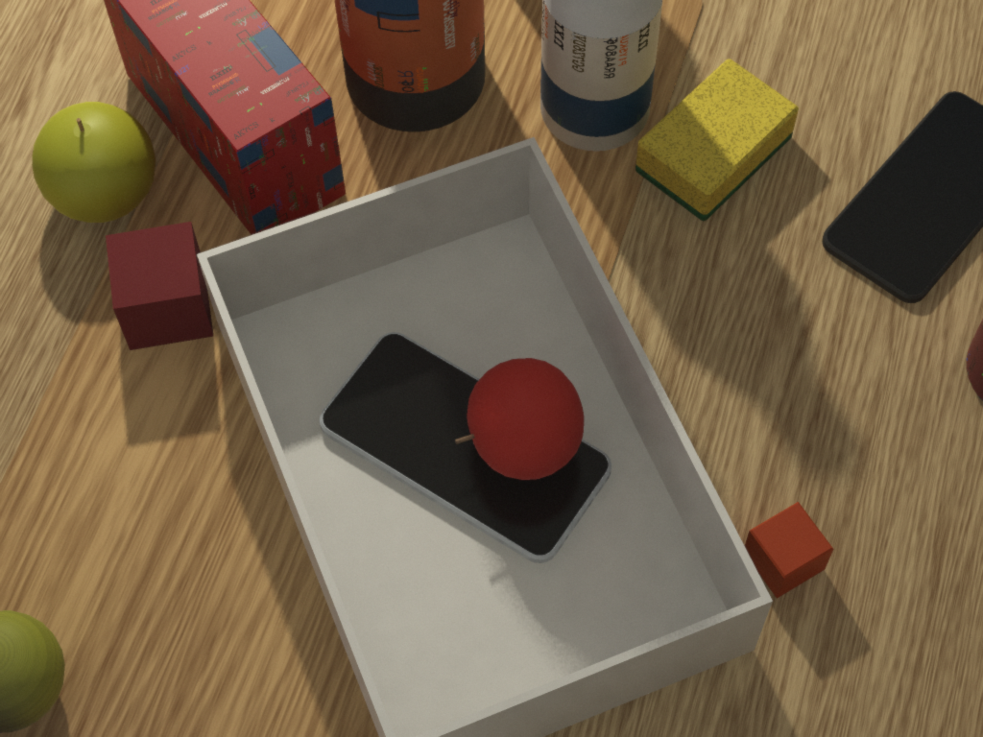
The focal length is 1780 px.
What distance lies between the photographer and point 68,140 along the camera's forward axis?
1018 millimetres

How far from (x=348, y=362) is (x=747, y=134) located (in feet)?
0.894

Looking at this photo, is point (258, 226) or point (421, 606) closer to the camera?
point (421, 606)

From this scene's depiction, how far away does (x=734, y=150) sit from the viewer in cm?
105.0

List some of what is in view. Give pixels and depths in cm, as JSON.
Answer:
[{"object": "phone", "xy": [419, 449], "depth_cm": 98.4}, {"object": "block", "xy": [158, 286], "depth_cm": 99.1}]

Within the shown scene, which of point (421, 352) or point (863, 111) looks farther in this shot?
point (863, 111)

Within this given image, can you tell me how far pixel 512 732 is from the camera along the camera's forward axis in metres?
0.889

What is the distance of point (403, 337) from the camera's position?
1.017 m

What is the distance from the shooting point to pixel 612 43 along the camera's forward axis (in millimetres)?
996

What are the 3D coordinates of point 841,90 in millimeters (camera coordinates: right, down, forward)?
(219, -174, 1110)

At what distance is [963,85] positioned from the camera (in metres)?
1.110

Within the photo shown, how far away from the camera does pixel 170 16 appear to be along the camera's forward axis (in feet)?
3.331

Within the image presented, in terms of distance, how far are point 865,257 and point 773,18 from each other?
18.8 cm

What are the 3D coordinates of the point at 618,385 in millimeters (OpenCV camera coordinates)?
(72, 9, 1001)

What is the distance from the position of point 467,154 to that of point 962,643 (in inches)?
16.15

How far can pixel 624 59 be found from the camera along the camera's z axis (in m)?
1.012

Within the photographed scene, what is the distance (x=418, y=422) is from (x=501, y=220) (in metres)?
0.144

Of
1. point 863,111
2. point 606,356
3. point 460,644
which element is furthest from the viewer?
point 863,111
